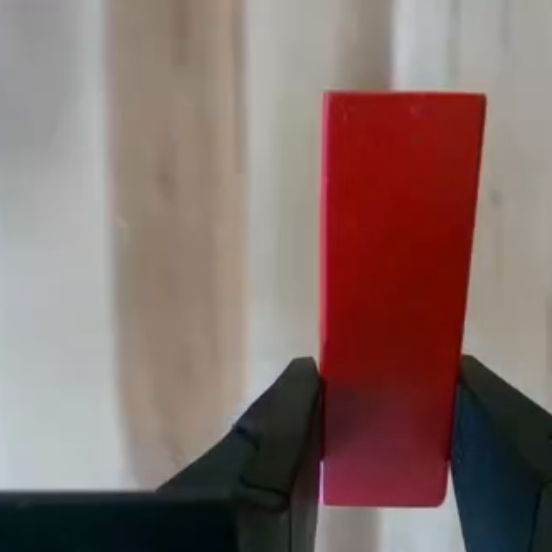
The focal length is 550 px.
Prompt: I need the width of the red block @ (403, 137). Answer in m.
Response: 0.023 meters

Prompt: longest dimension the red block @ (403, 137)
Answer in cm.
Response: 7.0 centimeters

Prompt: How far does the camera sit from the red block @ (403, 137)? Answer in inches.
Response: 3.2 inches

